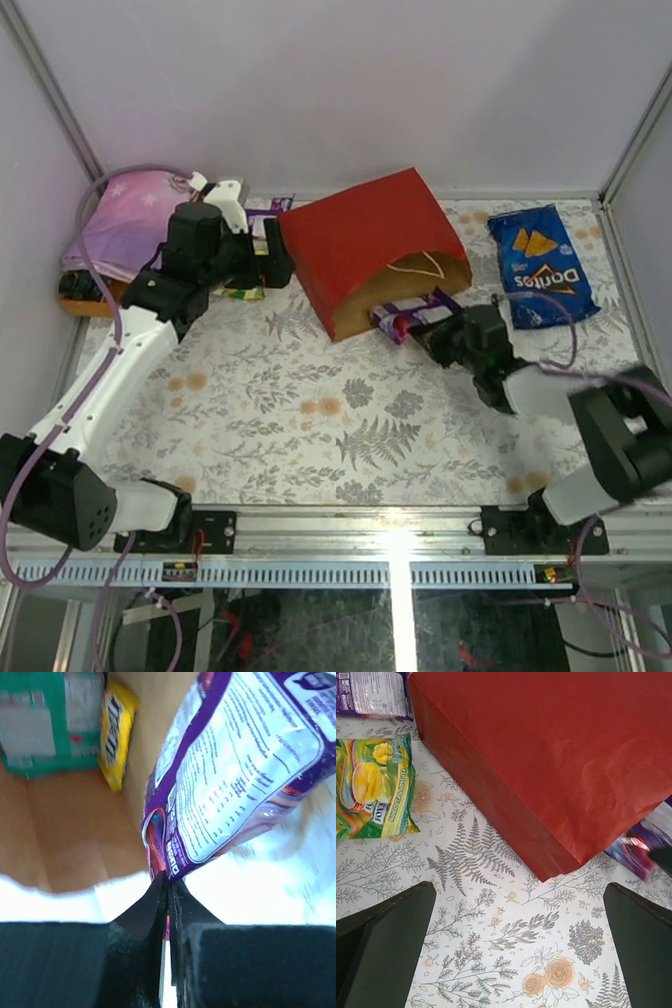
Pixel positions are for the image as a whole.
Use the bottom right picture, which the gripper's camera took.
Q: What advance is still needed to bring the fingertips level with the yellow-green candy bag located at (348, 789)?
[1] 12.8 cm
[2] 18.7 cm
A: 2
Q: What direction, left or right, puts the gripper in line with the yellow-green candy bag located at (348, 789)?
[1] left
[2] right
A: 1
